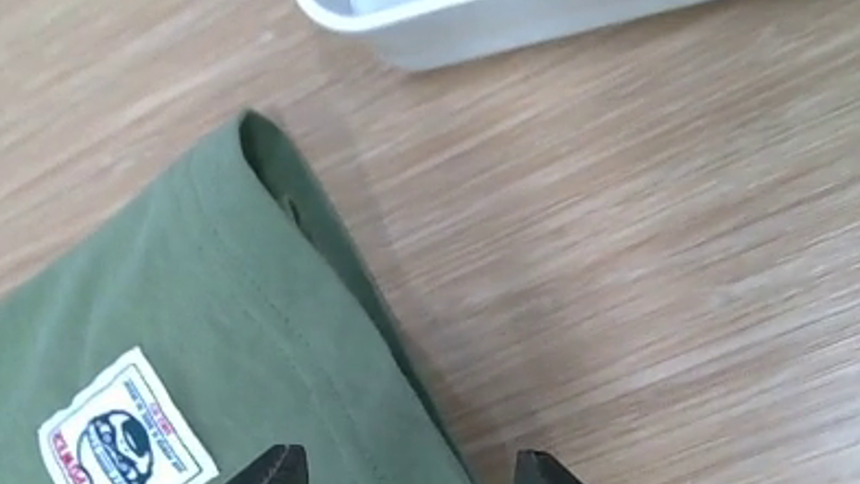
Would the gripper's fingertips be past the green cloth at pixel <226, 272> after a 10 centimetres push forward?
A. No
B. Yes
Answer: B
The white sewn label at pixel <123, 458>: move left or right to align with the gripper?
A. left
B. right
Answer: B
Which side of the green cloth at pixel <226, 272> are the gripper jaws on in the image, right or left?
A. left
B. right
Answer: B
If the robot picked up the green cloth at pixel <226, 272>, which way would it have to carry it in the image to reach the white sewn label at pixel <123, 458>, down or up?
A. up
B. down
Answer: B
